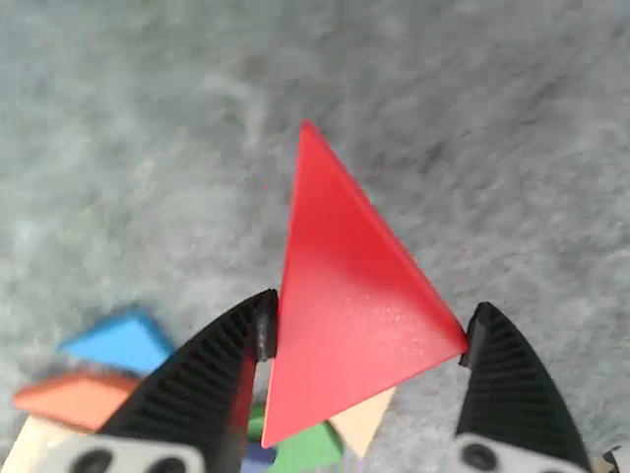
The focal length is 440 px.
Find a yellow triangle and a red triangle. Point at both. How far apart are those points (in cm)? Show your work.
Yellow triangle: at (357, 424), depth ≈ 18.0 cm
Red triangle: at (364, 320), depth ≈ 11.2 cm
Gap in the image plane ≈ 5.5 cm
Depth gap = 18.0 - 11.2 = 6.8 cm
Distance = sqrt(gap in the image plane^2 + depth gap^2) = sqrt(5.5^2 + 6.8^2) = 8.7 cm
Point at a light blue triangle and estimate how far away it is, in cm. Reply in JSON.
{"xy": [130, 342], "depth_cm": 16.6}
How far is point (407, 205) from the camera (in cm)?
14.7
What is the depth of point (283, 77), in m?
0.13
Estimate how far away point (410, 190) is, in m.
0.14
